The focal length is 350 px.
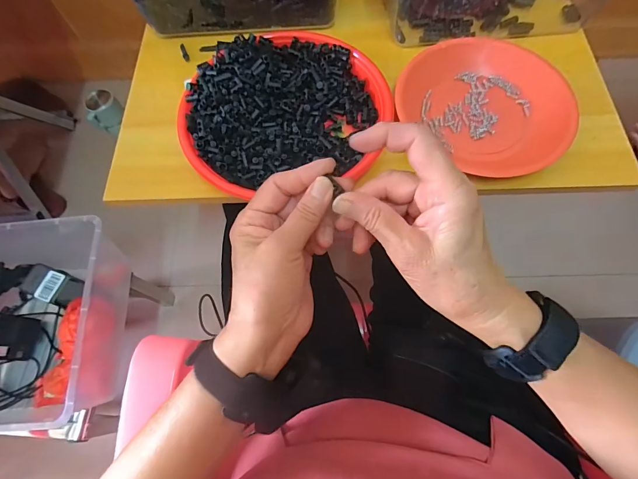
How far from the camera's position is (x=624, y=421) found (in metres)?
0.226

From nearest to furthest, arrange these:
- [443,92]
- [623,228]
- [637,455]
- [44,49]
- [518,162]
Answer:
1. [637,455]
2. [518,162]
3. [443,92]
4. [623,228]
5. [44,49]

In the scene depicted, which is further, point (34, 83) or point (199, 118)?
point (34, 83)

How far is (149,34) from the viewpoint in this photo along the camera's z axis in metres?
0.498

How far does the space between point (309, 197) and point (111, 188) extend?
29.3 centimetres

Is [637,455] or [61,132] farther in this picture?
[61,132]

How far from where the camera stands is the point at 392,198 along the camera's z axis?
0.236 meters

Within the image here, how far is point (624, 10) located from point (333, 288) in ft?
4.311

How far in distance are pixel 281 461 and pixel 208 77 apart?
399 millimetres

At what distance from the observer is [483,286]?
0.214 meters

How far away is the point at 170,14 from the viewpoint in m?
0.469

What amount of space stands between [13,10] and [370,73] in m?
1.084

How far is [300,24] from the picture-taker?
1.614ft

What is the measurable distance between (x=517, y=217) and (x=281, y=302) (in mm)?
968

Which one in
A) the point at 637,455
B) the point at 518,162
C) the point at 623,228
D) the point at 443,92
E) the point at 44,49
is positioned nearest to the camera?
the point at 637,455

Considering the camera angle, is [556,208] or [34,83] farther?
[34,83]

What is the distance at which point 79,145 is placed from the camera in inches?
42.64

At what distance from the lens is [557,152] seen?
1.237 ft

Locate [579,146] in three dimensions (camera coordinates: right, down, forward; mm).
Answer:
(298, -106, 405)

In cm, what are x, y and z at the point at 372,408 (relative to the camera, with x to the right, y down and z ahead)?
(4.6, 14.7, 30.8)

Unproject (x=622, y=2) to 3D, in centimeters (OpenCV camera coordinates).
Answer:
(90.9, -70.9, 106.1)

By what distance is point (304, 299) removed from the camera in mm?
243

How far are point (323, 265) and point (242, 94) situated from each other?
0.826 ft
